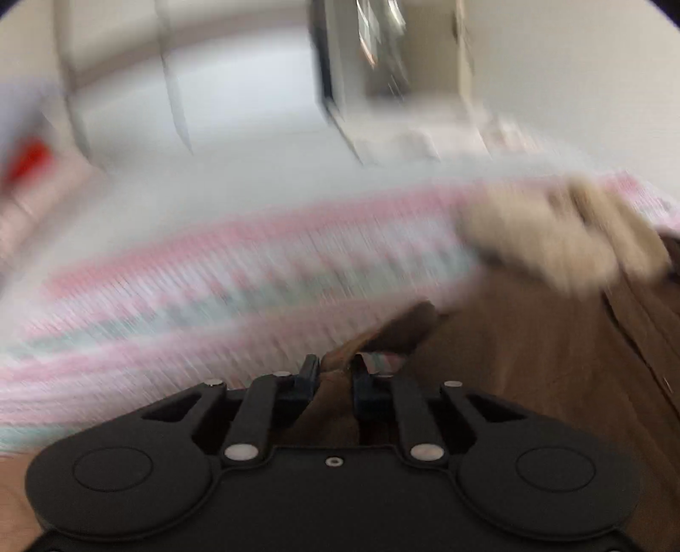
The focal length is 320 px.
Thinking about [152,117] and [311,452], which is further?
[152,117]

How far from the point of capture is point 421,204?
0.396 m

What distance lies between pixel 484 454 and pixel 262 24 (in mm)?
2029

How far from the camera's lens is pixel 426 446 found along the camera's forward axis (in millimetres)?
61

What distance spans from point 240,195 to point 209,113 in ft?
4.923

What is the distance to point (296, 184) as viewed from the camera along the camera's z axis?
0.498 m

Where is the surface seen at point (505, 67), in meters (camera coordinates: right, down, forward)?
(0.974, -1.247, 1.252)

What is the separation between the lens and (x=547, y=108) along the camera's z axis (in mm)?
1145

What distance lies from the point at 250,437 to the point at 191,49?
6.642ft

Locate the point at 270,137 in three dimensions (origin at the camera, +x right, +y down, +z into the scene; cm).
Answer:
(-18.6, -45.0, 85.6)

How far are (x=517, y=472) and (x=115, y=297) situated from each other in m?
0.384

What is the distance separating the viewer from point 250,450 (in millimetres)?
61

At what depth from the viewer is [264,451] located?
0.063 meters

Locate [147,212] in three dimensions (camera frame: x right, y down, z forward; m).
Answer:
(-0.345, -0.141, 0.505)

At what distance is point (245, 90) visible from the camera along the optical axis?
1527mm

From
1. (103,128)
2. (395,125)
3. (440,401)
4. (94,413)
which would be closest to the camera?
(440,401)

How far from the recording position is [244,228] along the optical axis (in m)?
0.393

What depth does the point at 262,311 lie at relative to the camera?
262mm

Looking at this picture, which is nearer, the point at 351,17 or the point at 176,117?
the point at 176,117

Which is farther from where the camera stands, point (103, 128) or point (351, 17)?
point (351, 17)

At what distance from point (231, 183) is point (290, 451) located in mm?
574

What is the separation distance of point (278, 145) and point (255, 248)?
0.521 metres

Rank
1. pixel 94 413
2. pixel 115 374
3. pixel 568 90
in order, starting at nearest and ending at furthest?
1. pixel 94 413
2. pixel 115 374
3. pixel 568 90
